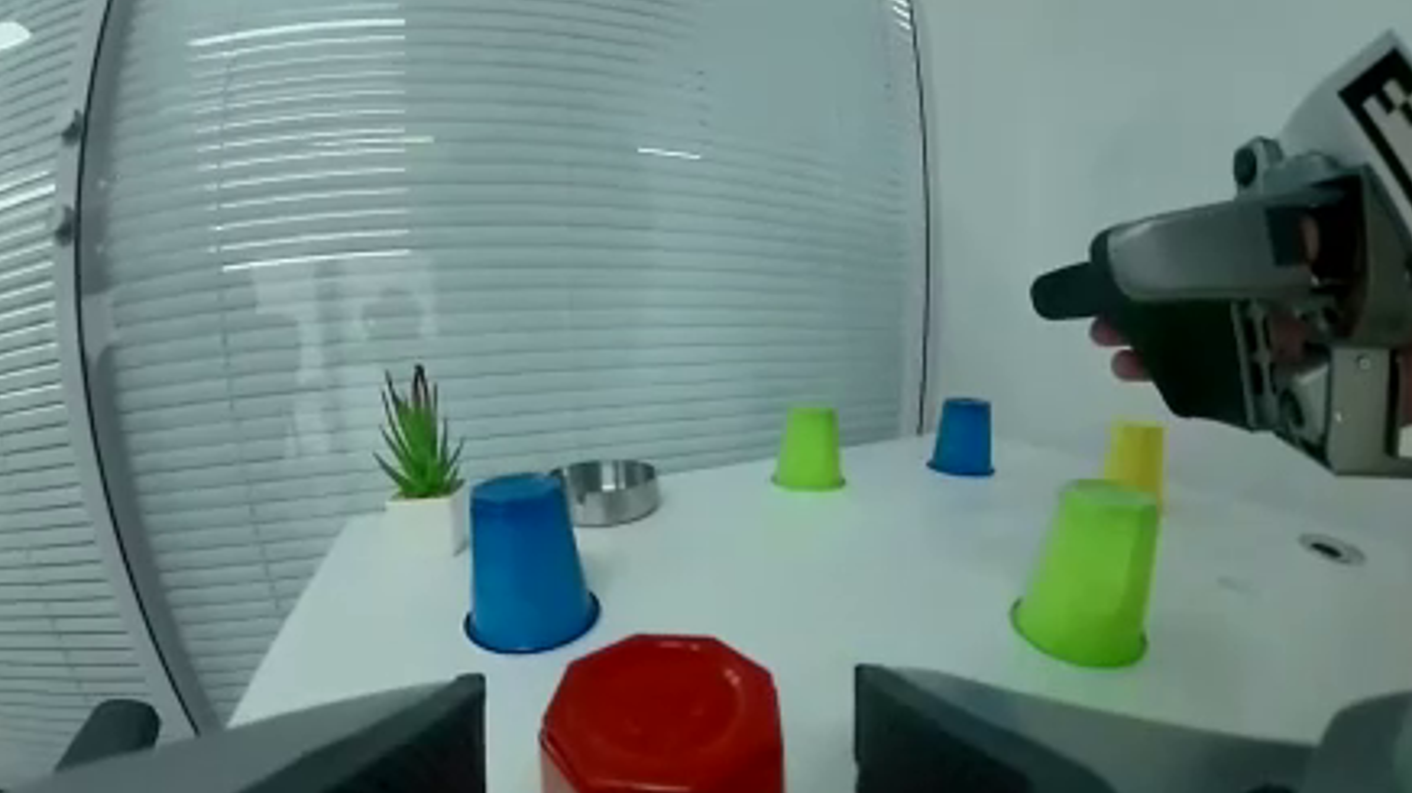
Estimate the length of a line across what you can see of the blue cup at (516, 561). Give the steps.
True size: about 5.2 cm
Opposite edges: (471, 561), (581, 561)
Size in pixels = 581 - 471 = 110 px
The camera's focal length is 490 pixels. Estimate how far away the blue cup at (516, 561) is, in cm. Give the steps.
Distance = focal length * true size / size in pixels = 490 * 5.2 / 110 = 23.2 cm
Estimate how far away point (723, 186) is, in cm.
54.8
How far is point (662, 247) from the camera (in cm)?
53.4
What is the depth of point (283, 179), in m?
0.37
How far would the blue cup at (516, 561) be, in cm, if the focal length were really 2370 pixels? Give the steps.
Distance = focal length * true size / size in pixels = 2370 * 5.2 / 110 = 112.0 cm
